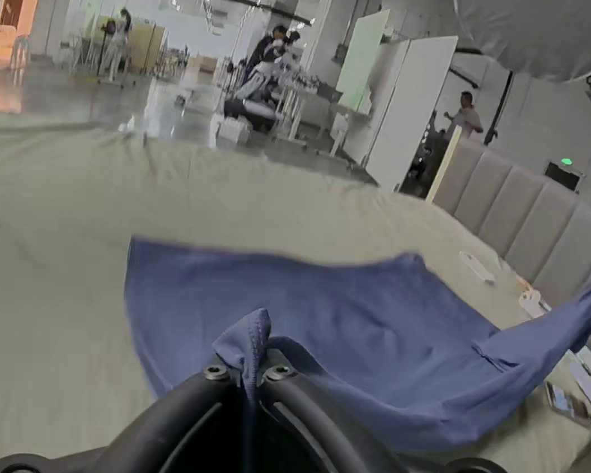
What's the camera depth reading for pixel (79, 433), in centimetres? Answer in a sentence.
The depth is 18.8 centimeters.
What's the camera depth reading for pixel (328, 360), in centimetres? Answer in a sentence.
The depth is 37.2 centimeters.
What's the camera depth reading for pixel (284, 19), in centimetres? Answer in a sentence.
The depth is 613.6 centimeters.
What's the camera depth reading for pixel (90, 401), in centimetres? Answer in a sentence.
The depth is 21.6 centimeters.
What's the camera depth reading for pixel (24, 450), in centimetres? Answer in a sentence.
The depth is 14.8 centimeters.
